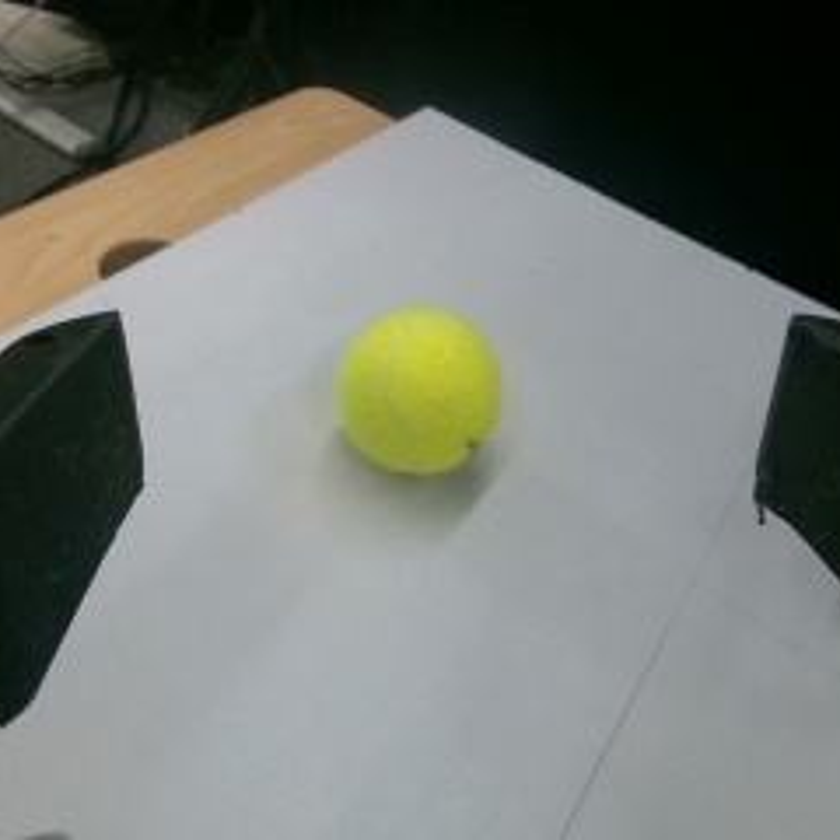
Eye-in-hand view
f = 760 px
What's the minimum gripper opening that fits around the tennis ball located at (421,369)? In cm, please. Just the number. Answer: 6.4
